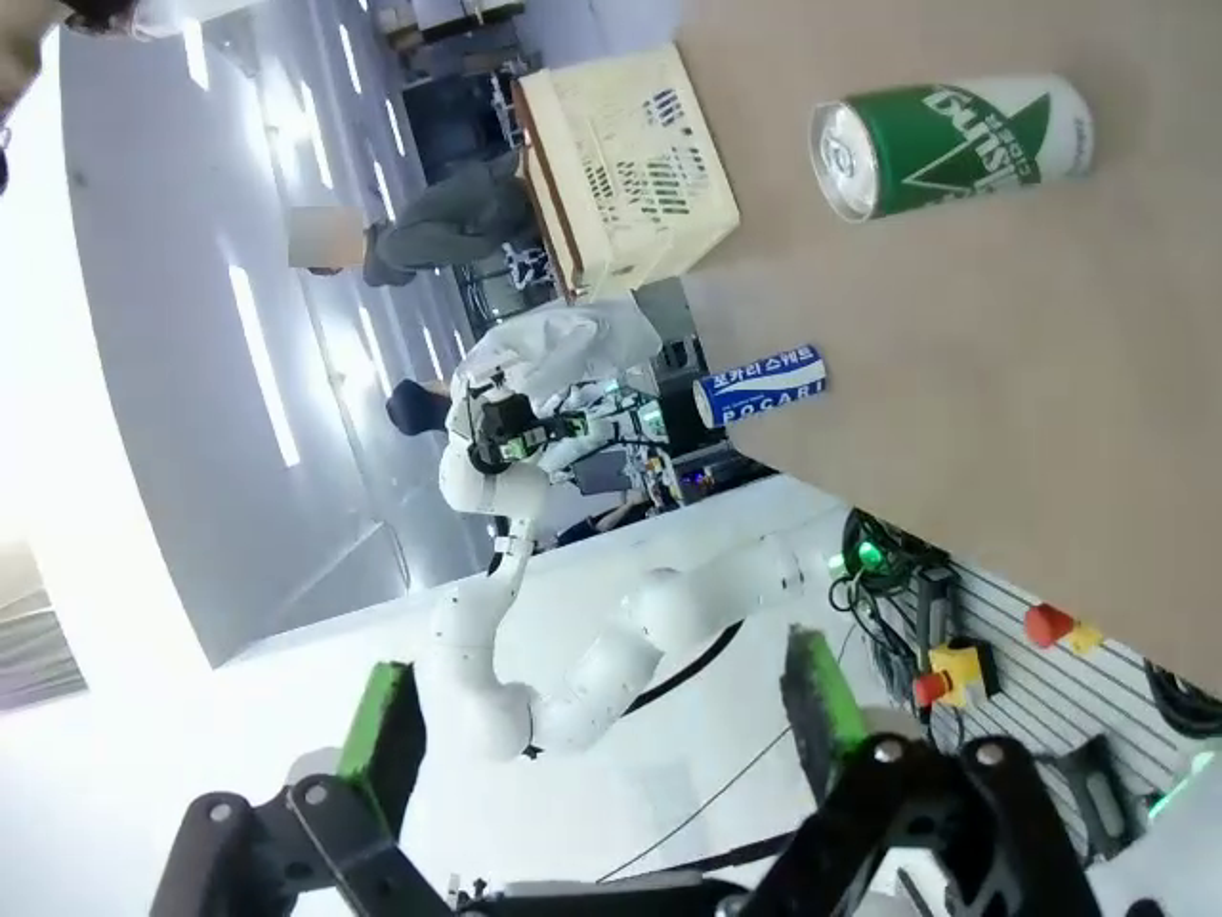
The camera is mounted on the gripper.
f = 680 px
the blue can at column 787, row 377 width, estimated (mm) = 50
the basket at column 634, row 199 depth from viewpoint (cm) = 74.1
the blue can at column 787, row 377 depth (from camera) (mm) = 670
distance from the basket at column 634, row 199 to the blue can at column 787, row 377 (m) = 0.274
